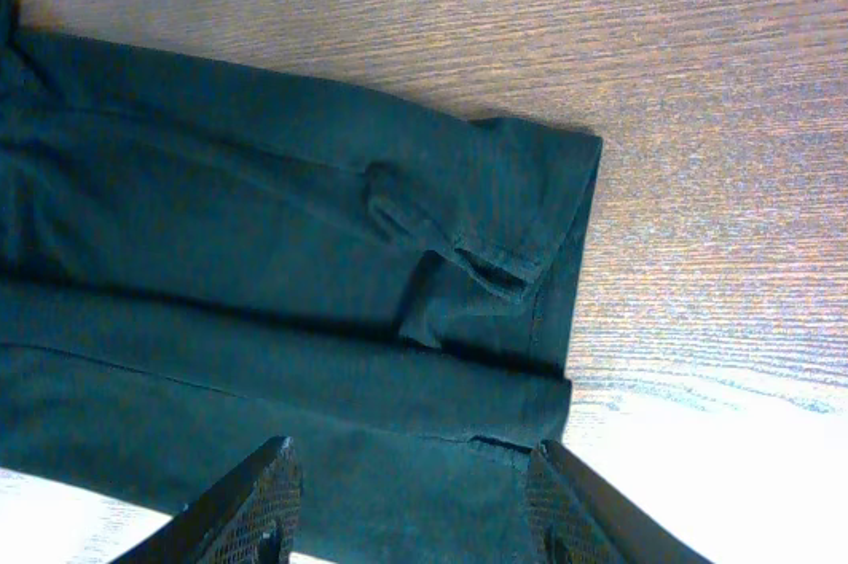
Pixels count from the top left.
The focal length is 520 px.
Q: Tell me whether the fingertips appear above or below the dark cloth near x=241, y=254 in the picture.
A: Below.
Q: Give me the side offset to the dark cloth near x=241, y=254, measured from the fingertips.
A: Left: 10.5 cm.
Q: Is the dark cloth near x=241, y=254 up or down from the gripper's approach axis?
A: Down.
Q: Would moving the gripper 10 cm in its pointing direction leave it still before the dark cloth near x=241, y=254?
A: Yes.
